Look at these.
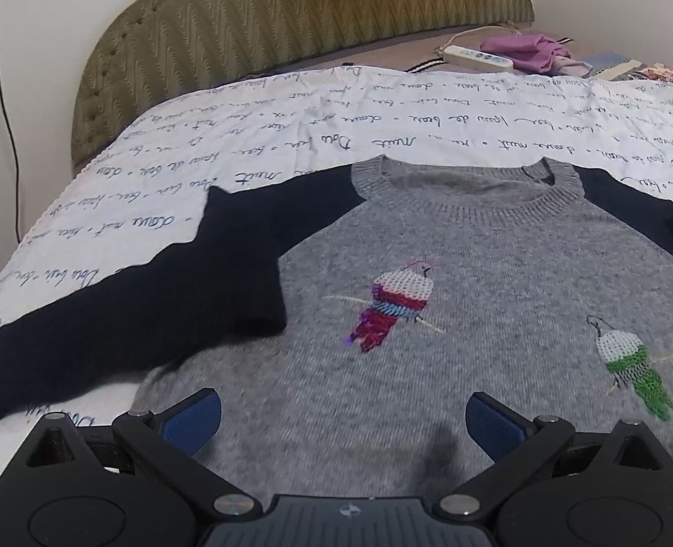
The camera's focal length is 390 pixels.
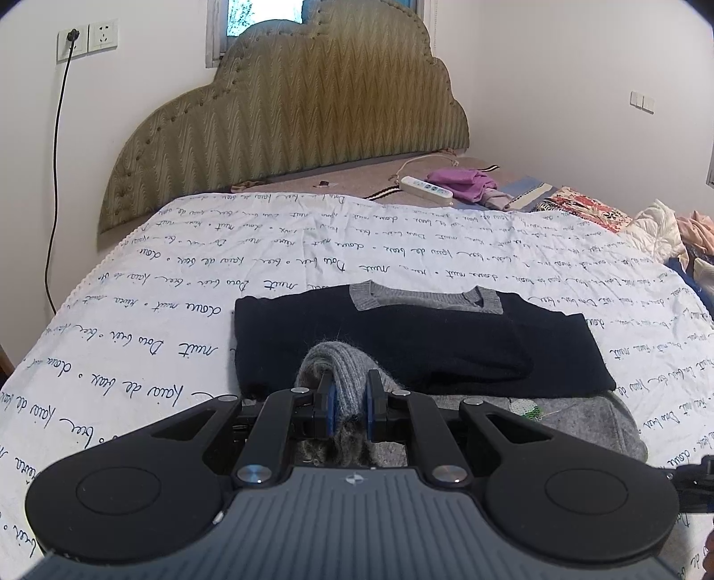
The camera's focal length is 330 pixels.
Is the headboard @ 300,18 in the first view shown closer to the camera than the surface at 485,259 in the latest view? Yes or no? No
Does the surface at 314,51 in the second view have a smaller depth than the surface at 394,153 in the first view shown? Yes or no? No
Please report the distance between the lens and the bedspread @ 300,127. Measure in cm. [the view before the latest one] Around 44.5 cm
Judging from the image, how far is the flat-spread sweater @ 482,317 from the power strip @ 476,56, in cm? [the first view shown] Around 82.4 cm
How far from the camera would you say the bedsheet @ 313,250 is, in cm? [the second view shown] Around 53.1 cm
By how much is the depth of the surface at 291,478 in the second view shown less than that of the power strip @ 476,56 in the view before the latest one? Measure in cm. 70.9 cm
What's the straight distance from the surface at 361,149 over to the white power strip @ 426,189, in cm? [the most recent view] Around 47.1 cm
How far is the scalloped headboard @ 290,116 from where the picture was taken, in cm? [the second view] Around 95.7 cm
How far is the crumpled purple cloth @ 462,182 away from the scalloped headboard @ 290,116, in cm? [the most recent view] Around 60.9 cm
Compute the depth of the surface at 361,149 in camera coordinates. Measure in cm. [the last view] Around 128.5 cm
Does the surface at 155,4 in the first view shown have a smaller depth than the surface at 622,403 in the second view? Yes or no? No
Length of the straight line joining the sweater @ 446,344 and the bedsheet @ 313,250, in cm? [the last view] Around 28.5 cm
